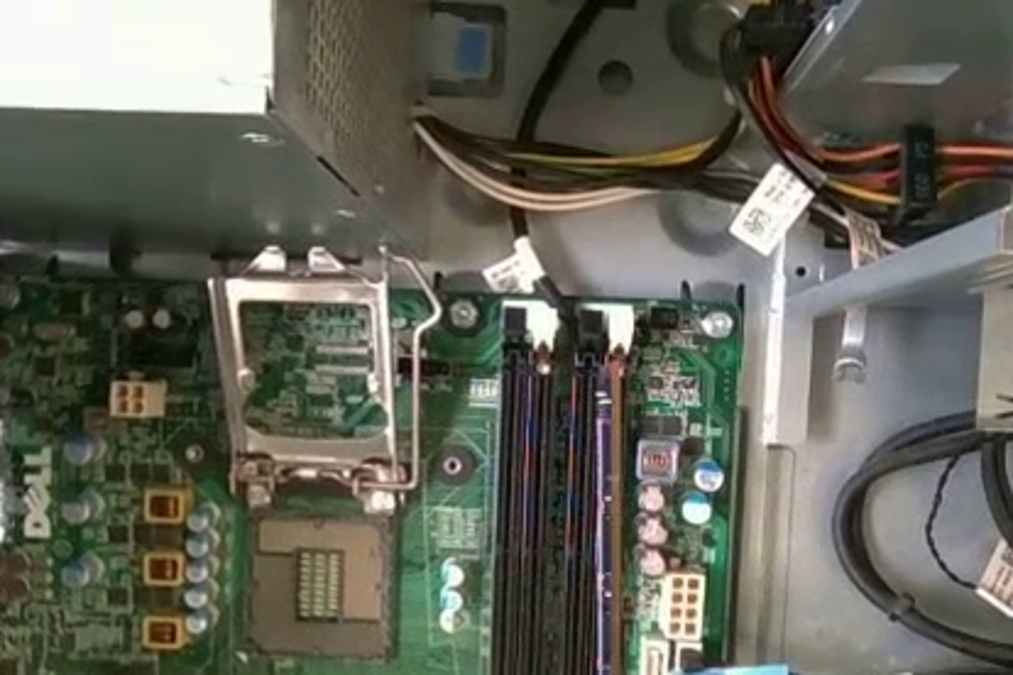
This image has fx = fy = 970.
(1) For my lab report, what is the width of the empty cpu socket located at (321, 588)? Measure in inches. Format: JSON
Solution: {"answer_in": 1.6}
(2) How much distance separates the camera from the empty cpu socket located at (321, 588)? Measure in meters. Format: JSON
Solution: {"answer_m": 0.282}
